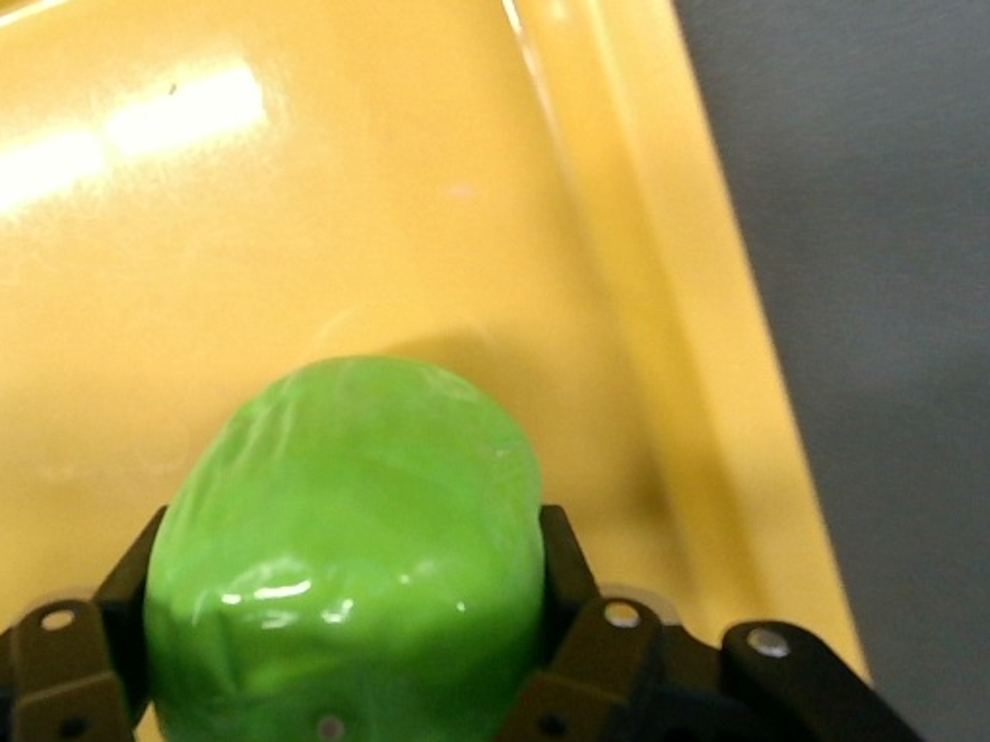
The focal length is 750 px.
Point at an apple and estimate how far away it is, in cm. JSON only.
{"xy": [342, 560], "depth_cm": 10.6}
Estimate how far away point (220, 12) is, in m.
0.17
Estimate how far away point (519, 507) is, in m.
0.12
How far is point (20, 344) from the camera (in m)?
0.18
